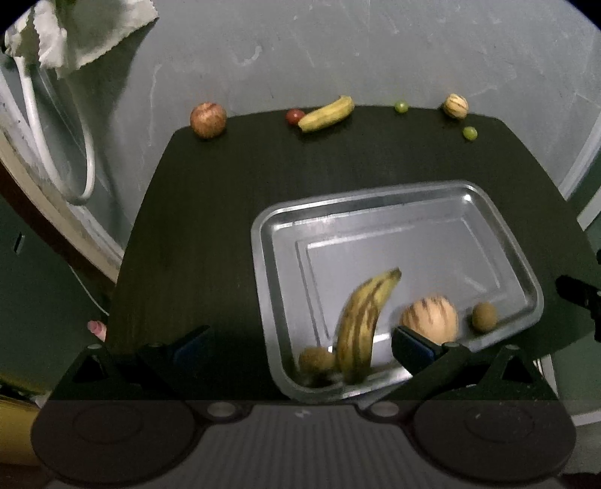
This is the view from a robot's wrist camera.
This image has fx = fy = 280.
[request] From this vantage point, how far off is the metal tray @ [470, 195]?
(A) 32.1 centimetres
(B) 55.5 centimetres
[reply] (A) 32.1 centimetres
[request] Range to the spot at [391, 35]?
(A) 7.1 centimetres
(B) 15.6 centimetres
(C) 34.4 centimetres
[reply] (C) 34.4 centimetres
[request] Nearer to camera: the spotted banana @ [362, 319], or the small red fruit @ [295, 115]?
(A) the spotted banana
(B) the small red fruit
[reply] (A) the spotted banana
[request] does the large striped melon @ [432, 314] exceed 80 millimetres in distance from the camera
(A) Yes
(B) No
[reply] (A) Yes
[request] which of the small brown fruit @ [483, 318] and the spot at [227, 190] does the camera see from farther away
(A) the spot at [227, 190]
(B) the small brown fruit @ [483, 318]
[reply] (A) the spot at [227, 190]
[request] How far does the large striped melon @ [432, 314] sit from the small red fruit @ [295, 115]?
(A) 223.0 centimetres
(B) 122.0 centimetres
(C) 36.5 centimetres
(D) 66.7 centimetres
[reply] (C) 36.5 centimetres
